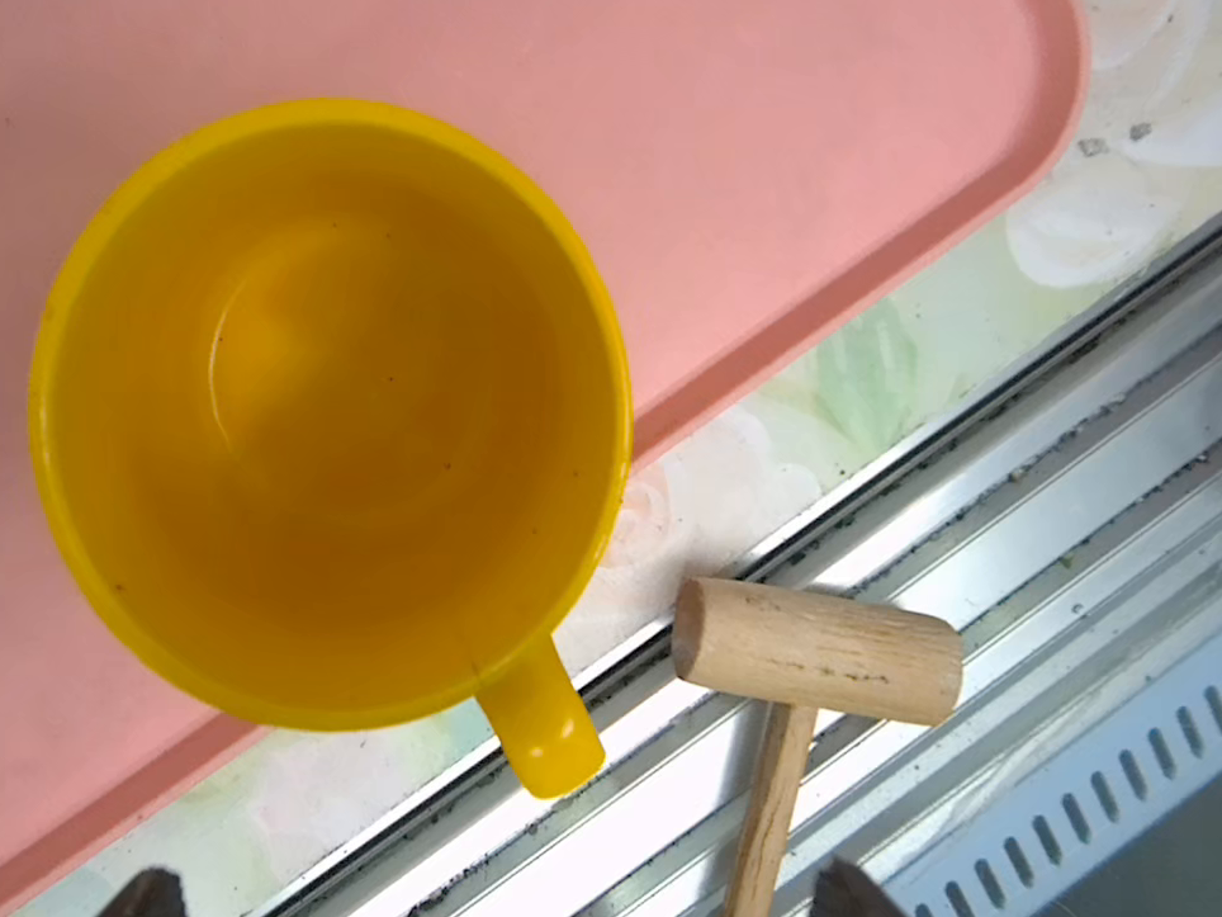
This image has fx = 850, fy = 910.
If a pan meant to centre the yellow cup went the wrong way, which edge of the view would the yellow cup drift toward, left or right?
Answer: left
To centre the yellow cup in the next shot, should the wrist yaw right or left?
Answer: left
